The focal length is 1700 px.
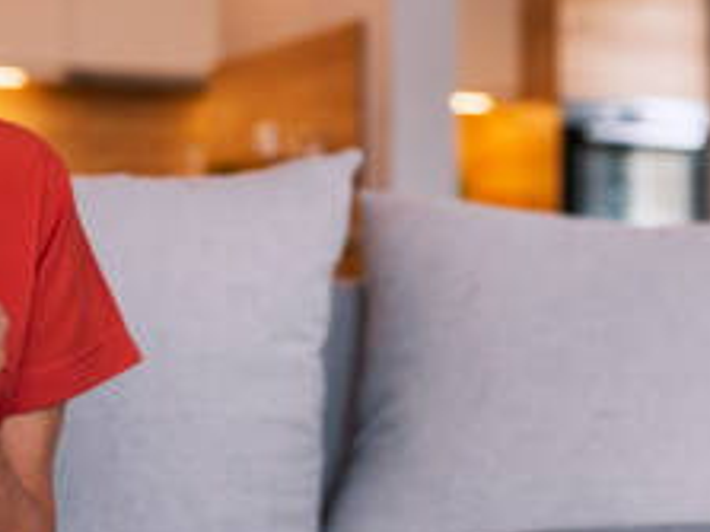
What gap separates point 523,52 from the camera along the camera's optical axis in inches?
273

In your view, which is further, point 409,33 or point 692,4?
point 692,4

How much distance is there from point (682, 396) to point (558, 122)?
197 inches

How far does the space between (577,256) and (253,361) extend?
38 centimetres

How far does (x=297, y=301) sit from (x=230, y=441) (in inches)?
6.7

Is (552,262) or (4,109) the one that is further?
(4,109)

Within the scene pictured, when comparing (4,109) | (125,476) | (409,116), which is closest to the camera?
(125,476)

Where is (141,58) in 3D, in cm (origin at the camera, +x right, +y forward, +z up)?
(-80, 636, 78)

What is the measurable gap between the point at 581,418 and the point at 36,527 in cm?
73

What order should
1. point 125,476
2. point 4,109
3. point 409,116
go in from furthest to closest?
point 4,109 → point 409,116 → point 125,476

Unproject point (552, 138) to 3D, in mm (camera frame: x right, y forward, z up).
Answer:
(756, 6709, 496)

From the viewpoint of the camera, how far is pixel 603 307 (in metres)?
1.84

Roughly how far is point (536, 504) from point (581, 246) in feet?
0.98

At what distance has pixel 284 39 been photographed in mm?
5310

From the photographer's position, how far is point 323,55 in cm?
494

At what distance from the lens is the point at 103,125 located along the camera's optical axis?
6.69 metres

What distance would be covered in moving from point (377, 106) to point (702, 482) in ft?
9.79

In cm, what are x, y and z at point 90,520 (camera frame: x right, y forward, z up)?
(-26, 165, -25)

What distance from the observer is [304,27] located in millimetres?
5163

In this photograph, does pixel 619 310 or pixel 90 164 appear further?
pixel 90 164

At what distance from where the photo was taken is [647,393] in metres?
1.79

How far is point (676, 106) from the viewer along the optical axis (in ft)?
22.5

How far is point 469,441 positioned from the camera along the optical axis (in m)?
1.80
